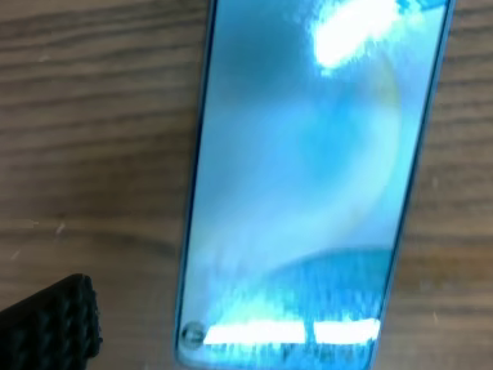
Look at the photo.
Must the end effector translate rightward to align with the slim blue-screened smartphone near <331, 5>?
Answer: Yes.
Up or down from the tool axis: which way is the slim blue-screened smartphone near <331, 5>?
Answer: Up.
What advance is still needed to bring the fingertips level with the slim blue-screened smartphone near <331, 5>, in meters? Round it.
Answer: Roughly 0.07 m.
